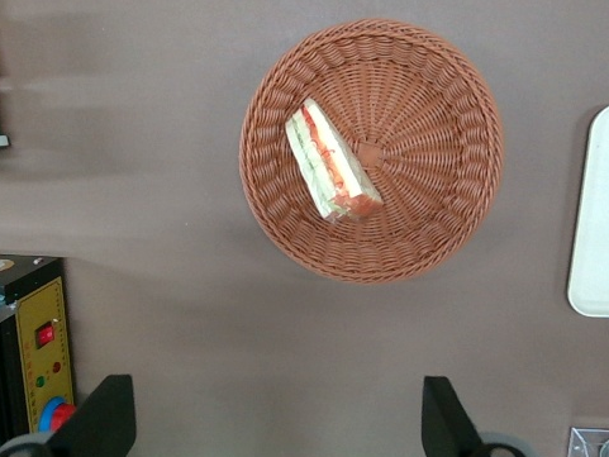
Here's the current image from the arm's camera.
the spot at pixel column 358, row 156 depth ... 57.6 cm
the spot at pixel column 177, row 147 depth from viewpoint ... 61.9 cm
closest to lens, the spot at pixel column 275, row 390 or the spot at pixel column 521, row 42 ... the spot at pixel column 521, row 42
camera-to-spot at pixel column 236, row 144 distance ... 61.2 cm
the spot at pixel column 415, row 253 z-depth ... 58.4 cm
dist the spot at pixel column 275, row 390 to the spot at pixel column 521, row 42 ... 54.3 cm
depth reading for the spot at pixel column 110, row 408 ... 13.4 cm
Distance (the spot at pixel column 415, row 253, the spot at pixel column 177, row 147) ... 32.2 cm
